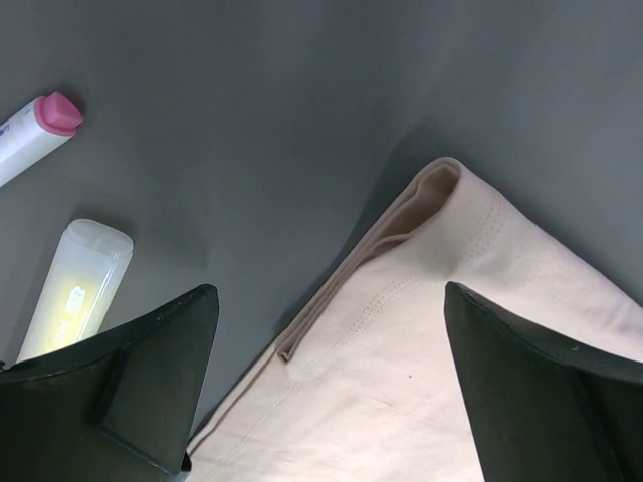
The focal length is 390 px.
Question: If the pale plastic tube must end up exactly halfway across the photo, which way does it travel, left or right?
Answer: Right

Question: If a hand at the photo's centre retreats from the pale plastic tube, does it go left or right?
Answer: Right

